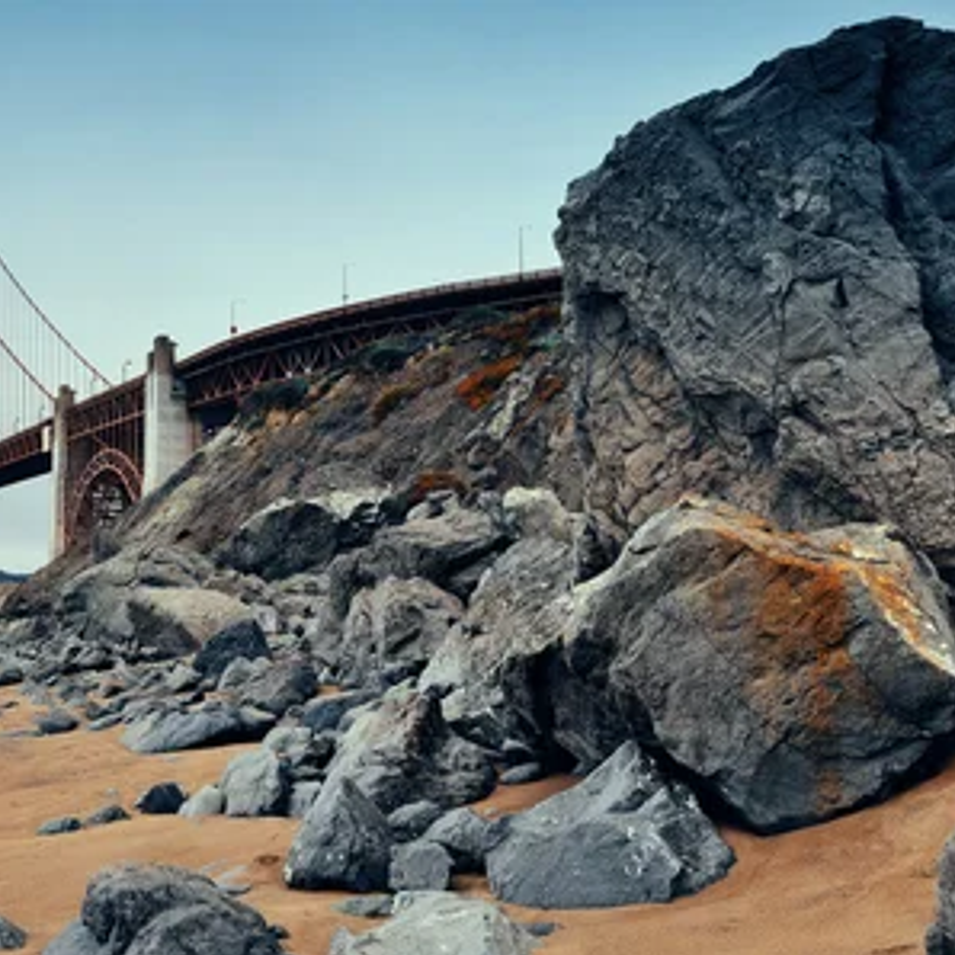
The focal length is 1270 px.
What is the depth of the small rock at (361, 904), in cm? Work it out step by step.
Endpoints: (335, 907), (394, 902)
Physical span ~ 25.9 cm
Span in the image = sqrt((394 - 335)**2 + (907 - 902)**2) = 59 px
Distance from the camera = focal length * physical span / span in the image = 1270 * 25.9 / 59 = 557.5 cm
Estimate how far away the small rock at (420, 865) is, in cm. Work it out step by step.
Endpoints: (388, 865), (454, 865)
Physical span ~ 30.5 cm
Span in the image = 454 - 388 = 66 px
Distance from the camera = focal length * physical span / span in the image = 1270 * 30.5 / 66 = 586.9 cm
